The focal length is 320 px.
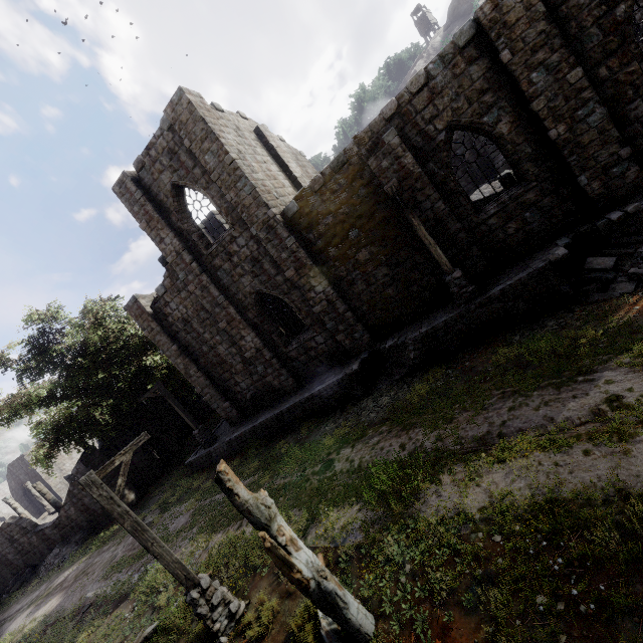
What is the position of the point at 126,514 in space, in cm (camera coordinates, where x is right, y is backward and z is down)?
(-431, -709, 426)

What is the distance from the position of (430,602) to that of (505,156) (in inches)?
483

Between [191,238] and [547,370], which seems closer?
[547,370]

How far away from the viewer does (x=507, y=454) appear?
650cm

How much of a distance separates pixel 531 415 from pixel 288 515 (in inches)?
281

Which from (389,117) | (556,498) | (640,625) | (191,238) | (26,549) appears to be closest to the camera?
(640,625)

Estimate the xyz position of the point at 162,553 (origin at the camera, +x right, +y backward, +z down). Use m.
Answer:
(-3.58, -7.23, 5.21)

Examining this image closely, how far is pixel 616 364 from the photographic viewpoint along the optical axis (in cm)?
675

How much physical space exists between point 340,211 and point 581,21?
27.6ft

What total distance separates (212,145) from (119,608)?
17461 mm

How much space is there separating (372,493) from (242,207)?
37.9 ft

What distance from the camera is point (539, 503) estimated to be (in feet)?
17.9

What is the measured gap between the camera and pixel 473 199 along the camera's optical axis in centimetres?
1827

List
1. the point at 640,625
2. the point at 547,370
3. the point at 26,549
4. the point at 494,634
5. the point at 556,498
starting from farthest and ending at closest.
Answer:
the point at 26,549, the point at 547,370, the point at 556,498, the point at 494,634, the point at 640,625

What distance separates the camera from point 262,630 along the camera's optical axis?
6.80 m

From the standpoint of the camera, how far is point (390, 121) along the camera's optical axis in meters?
11.0

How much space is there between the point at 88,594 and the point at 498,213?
74.1 ft

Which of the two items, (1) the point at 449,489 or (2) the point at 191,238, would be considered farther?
(2) the point at 191,238

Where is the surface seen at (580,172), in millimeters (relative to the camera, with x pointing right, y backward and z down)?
(7883, -9797, -4546)

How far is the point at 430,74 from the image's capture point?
403 inches

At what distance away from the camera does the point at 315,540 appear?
8.08m

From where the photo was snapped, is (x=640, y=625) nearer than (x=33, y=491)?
Yes

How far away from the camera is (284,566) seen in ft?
16.3
